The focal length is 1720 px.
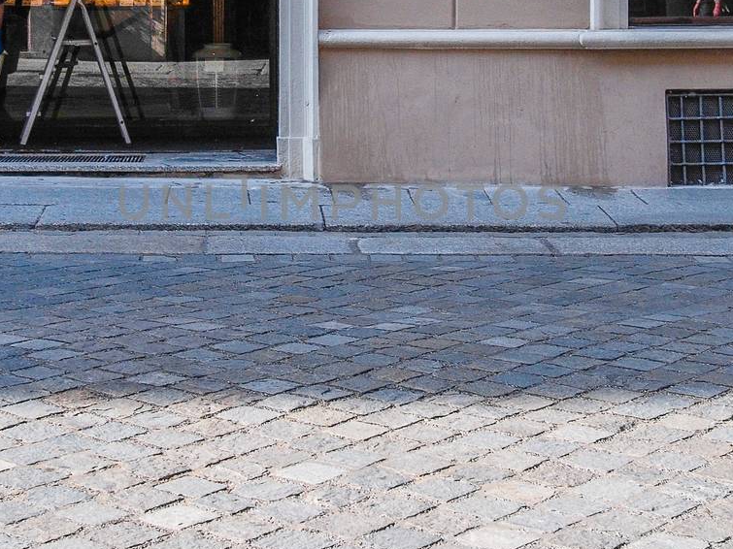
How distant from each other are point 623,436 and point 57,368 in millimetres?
2084

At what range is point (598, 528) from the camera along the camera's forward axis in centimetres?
434

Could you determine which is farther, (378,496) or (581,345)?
(581,345)

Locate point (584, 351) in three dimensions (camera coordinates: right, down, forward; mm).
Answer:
(818, 288, 6487)

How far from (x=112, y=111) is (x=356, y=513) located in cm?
909

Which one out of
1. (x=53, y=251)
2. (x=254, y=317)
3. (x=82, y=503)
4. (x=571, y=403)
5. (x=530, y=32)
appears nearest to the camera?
(x=82, y=503)

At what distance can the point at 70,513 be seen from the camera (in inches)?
173

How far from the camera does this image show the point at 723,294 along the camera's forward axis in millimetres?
7828

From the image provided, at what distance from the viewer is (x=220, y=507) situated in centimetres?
448

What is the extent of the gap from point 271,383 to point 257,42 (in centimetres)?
731

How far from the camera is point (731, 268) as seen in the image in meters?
8.66

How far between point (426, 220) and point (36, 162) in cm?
315

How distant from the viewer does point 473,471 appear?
482 cm

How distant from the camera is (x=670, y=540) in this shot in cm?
423

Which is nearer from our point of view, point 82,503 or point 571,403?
point 82,503

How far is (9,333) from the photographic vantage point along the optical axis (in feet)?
22.1

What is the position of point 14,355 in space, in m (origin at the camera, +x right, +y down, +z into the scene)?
(-1.29, 0.30, 6.32)

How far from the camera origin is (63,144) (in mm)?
12840

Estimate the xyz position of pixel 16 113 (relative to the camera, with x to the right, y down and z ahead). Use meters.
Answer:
(-2.70, -1.24, 13.20)

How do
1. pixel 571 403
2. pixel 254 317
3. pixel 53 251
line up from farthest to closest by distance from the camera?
pixel 53 251, pixel 254 317, pixel 571 403

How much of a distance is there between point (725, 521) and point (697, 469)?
19.1 inches

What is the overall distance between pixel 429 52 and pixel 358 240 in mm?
2262

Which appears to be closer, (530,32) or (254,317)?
(254,317)
